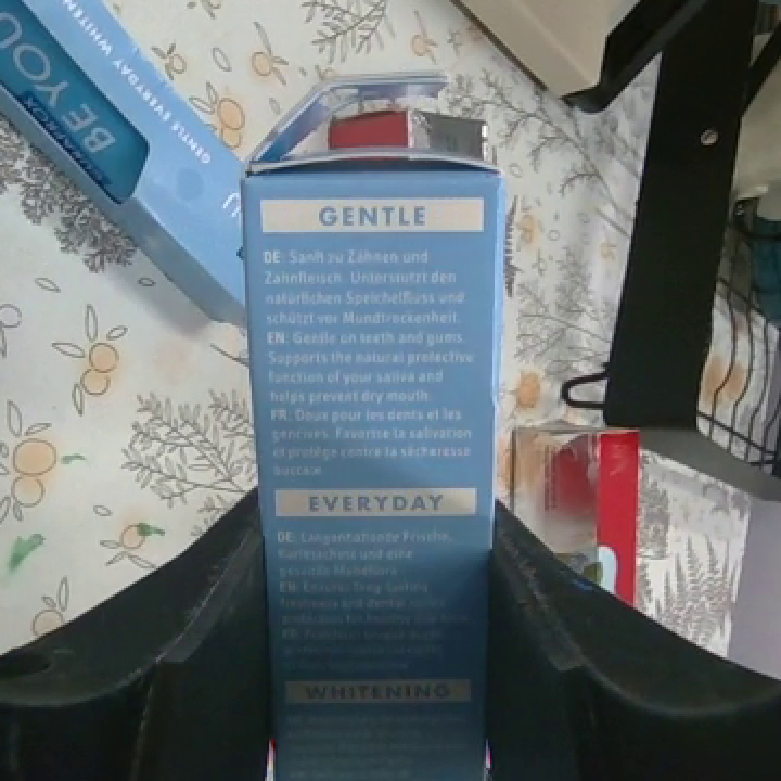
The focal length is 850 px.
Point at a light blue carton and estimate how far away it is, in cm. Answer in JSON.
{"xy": [374, 246], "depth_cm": 10.3}
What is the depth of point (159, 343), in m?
0.28
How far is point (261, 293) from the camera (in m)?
0.10
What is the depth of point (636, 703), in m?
0.05
